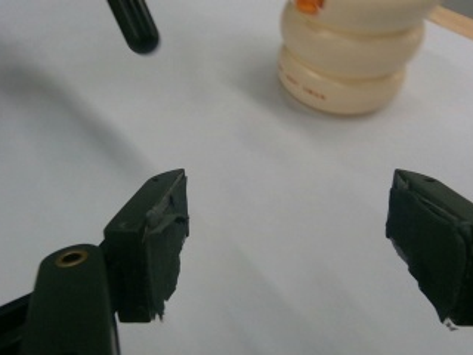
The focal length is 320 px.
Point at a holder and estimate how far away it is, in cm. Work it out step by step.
Position in the image: (351, 62)
Edge pixels: (280, 57), (411, 57)
Apparent span = 411 - 280 = 131 px
Real span ≈ 9.2 cm
Depth = focal length × real span / apparent span = 320 × 9.2 / 131 = 22.5 cm
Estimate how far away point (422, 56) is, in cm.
30.7
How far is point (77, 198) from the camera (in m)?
0.20
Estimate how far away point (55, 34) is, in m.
0.31
